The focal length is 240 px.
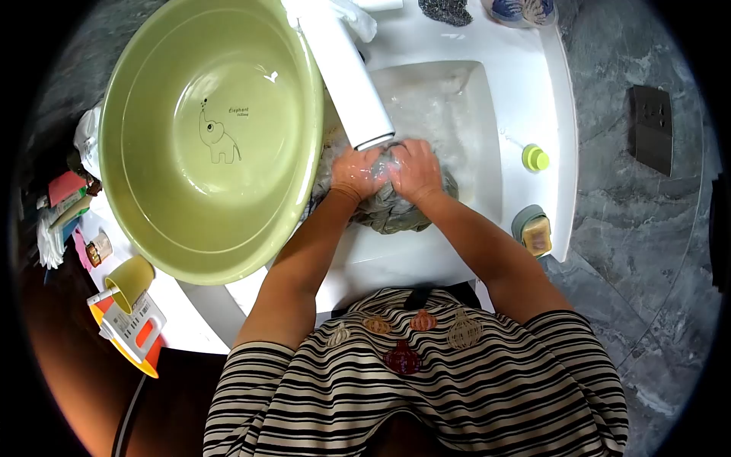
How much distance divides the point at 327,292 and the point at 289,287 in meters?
0.225

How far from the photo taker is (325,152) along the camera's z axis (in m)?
0.424

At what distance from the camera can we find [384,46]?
281mm

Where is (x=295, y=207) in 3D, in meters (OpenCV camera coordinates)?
(-0.079, -0.026, 0.228)

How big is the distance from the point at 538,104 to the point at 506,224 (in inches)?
10.32

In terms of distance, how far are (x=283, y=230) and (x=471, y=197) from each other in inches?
17.08

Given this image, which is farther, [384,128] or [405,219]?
[405,219]

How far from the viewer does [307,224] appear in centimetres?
38.3

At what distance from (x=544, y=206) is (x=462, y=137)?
242 mm

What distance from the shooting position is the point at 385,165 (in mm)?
423

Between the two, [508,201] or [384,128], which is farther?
[508,201]

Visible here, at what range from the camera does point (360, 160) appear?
42.1cm

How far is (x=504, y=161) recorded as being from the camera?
371 millimetres

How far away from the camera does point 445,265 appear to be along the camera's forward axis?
19.22 inches

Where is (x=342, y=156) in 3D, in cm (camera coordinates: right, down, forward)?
(-5.7, -14.6, 42.6)

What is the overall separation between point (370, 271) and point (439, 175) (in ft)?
0.768

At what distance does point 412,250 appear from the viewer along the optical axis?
1.560 feet

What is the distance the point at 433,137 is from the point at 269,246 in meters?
0.371

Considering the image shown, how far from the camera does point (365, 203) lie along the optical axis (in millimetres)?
482

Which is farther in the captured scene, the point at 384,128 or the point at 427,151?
the point at 427,151

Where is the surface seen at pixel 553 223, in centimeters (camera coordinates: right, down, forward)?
(44.6, -2.3, 45.3)
